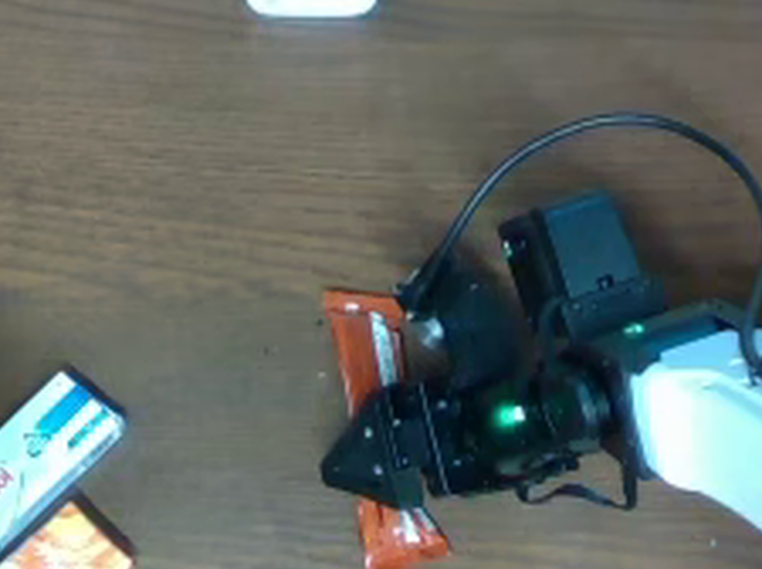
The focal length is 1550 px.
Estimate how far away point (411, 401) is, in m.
0.827
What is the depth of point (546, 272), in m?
0.770
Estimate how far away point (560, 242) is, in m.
0.748
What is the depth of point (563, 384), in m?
0.715
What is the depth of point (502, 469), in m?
0.826
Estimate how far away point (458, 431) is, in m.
0.826
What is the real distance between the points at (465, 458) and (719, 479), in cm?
21.3
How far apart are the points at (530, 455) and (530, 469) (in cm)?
1.6
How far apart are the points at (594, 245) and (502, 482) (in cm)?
15.2
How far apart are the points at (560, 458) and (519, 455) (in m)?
0.021
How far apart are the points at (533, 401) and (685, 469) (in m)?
0.151
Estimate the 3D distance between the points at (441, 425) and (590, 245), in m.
0.129
